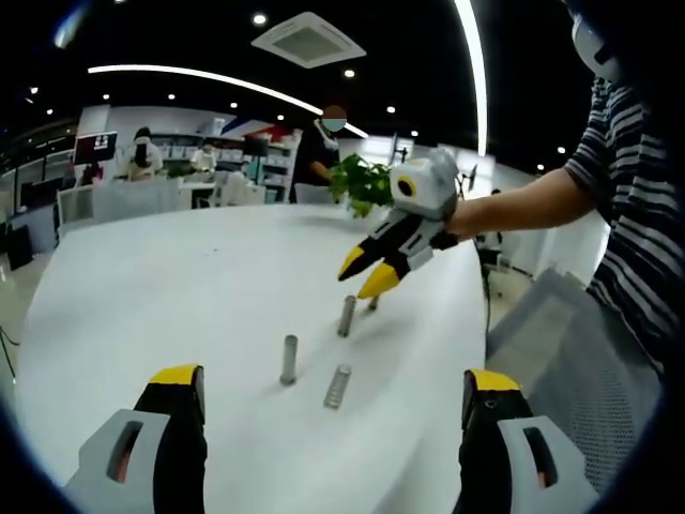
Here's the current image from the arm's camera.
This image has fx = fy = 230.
The distance from the camera to point column 404, row 450 comes out to 14 centimeters.
The straight-line distance between point column 367, row 202 and point column 500, row 342 is 72 centimeters.
Point column 305, row 306 lies at roughly 34 centimeters from the camera.
